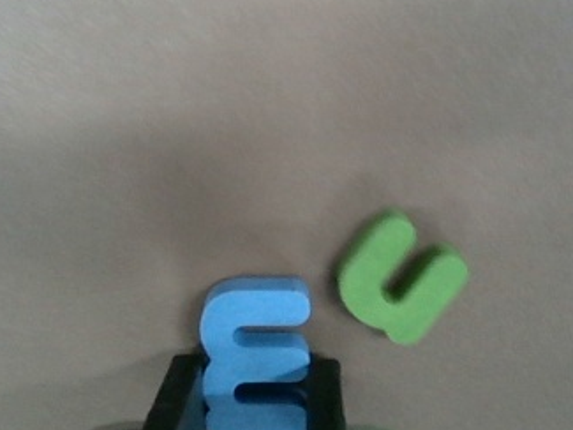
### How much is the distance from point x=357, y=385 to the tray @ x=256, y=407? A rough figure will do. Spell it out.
no tray in this image

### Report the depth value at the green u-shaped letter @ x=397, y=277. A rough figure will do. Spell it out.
sixteen centimetres

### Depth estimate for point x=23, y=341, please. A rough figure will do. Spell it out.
sixteen centimetres

